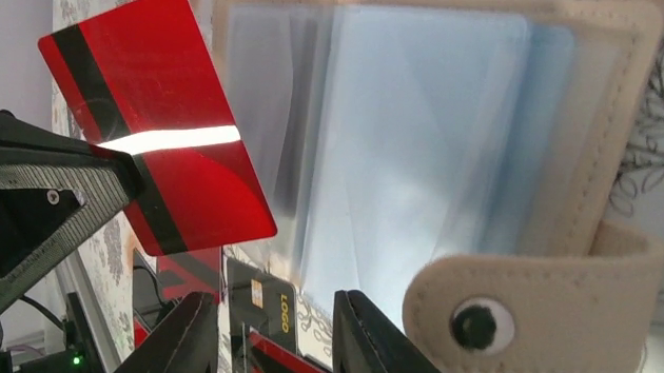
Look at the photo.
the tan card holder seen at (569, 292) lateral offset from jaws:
5 cm right
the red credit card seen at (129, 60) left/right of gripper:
left
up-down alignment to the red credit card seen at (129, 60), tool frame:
4 cm up
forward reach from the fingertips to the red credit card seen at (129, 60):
6 cm
